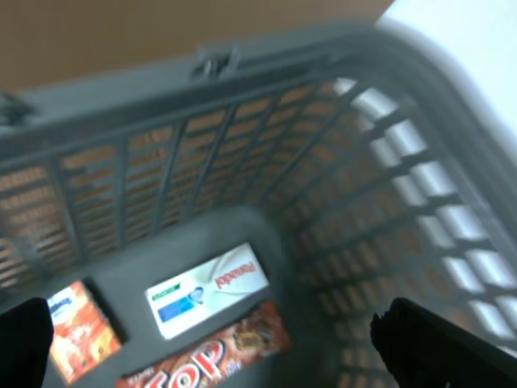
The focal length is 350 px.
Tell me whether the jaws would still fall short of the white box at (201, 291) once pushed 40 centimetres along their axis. no
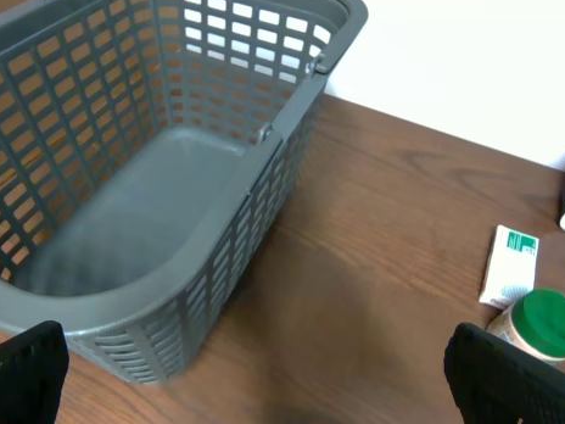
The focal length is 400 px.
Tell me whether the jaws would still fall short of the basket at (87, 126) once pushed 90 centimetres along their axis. no
